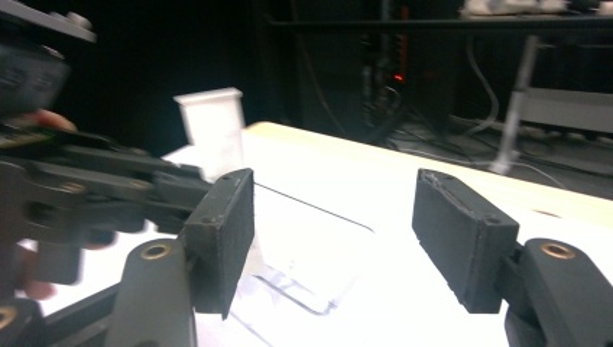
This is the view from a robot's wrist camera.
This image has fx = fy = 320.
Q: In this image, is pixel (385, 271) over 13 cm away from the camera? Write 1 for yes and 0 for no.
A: 1
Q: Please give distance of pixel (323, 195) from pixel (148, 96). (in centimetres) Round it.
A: 103 cm
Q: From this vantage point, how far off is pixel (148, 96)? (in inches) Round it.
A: 46 in
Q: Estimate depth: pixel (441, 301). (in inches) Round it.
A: 10 in
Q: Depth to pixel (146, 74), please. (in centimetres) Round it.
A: 115 cm
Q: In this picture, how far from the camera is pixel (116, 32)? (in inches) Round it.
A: 41 in
